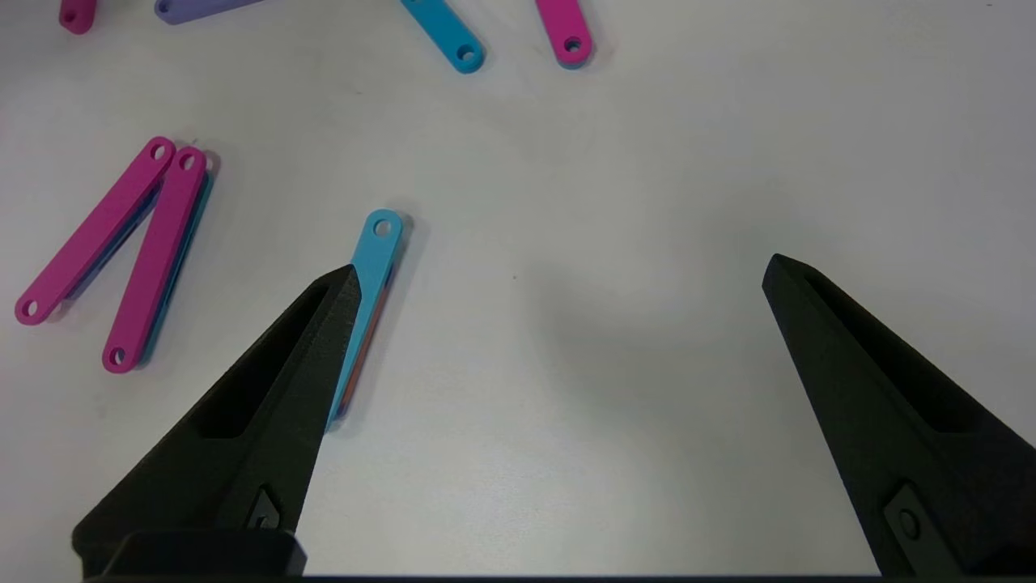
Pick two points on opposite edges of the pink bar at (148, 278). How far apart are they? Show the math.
Real span ≈ 12.9 cm
Edge pixels: (116, 372), (194, 148)
Span in the image = sqrt((194 - 116)^2 + (372 - 148)^2) = 237 px
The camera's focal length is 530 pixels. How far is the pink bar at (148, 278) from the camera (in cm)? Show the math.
Distance from the camera = focal length * real span / span in the image = 530 * 12.9 / 237 = 28.8 cm
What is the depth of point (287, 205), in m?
0.292
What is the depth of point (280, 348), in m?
0.096
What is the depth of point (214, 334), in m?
0.284
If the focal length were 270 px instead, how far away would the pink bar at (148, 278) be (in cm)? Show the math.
Distance from the camera = focal length * real span / span in the image = 270 * 12.9 / 237 = 14.7 cm
